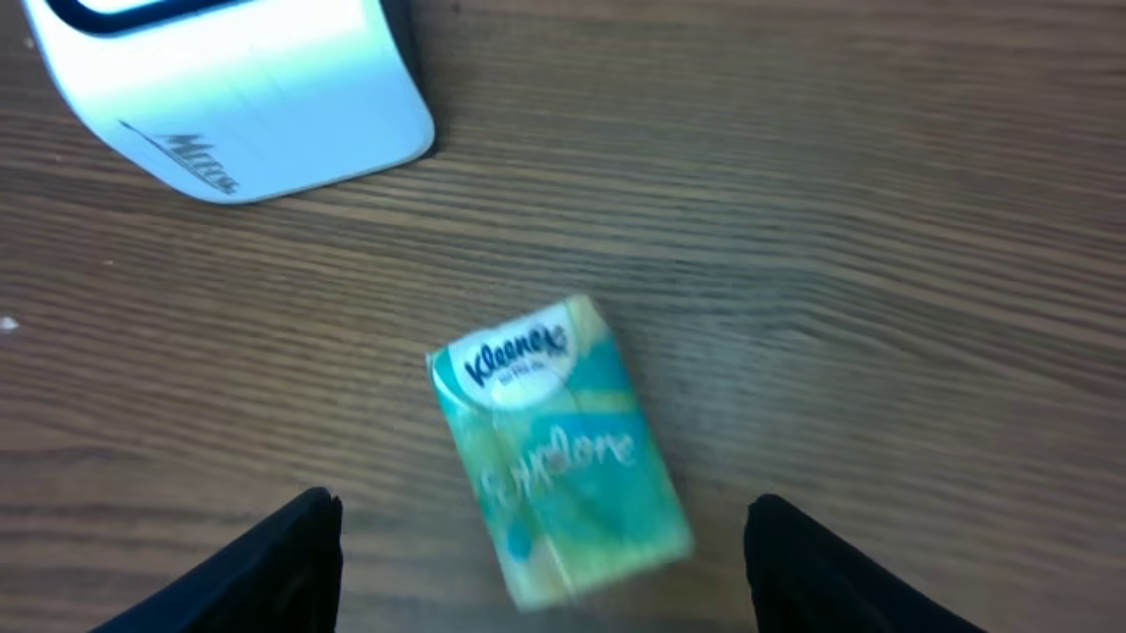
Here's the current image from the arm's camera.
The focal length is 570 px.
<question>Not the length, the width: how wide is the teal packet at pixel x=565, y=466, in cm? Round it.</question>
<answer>5 cm</answer>
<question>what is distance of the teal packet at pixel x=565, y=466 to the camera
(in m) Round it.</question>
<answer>0.15 m</answer>
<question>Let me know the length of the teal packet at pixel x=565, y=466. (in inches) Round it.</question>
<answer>3 in</answer>
